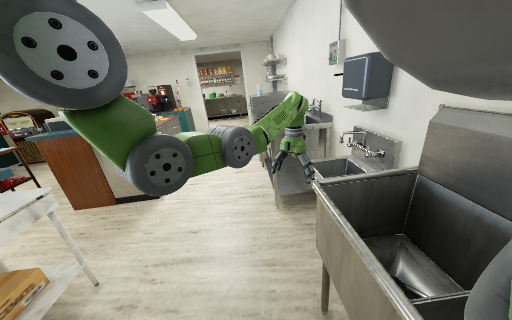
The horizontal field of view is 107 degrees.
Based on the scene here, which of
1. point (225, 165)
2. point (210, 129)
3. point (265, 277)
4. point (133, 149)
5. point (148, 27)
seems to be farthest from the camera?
point (148, 27)

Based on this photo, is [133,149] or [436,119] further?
[436,119]

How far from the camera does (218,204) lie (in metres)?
2.303

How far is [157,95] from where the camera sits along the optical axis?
442.2cm

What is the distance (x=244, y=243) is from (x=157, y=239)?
88.2 cm

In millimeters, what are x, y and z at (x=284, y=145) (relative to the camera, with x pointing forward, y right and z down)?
(655, 98, -50)

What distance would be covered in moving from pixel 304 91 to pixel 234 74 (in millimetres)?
5771

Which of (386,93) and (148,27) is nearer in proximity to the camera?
(386,93)

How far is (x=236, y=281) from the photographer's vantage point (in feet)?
4.548

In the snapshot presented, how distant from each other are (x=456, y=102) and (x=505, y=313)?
98.4 centimetres

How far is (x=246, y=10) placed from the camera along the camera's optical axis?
2445mm

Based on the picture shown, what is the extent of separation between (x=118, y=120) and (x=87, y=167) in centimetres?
279.4

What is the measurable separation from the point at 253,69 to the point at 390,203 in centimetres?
449.8

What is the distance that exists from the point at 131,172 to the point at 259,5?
2825 mm

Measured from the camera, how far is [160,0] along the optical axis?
6.224 ft

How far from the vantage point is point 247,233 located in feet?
5.945

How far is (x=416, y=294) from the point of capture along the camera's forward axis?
74.0cm

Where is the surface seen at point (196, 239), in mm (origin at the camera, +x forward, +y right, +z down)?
(1812, -568, 759)

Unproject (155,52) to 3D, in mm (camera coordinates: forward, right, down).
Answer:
(4351, -2304, -2464)

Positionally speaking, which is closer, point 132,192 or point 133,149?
point 133,149

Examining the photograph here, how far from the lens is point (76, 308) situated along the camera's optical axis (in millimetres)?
1331

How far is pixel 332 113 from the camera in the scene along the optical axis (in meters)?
1.769

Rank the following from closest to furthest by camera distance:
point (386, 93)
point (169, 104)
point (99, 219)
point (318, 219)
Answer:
point (318, 219) < point (386, 93) < point (99, 219) < point (169, 104)
